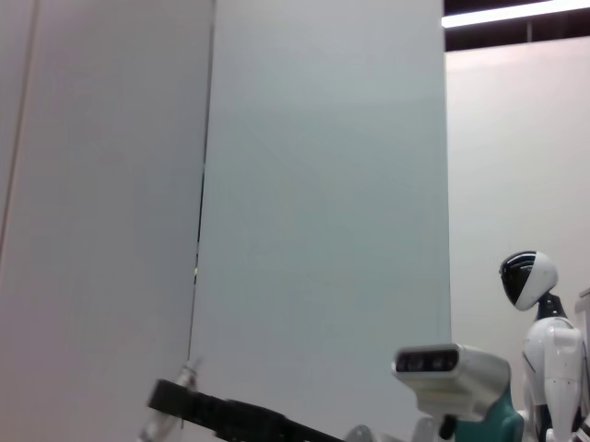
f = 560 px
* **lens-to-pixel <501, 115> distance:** 281 cm
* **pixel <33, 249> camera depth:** 58 cm
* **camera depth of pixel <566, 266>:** 251 cm
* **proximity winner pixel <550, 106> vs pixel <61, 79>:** pixel <61, 79>
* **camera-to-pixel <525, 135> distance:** 275 cm
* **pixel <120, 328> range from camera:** 72 cm
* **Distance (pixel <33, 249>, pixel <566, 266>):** 245 cm
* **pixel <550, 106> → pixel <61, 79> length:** 264 cm
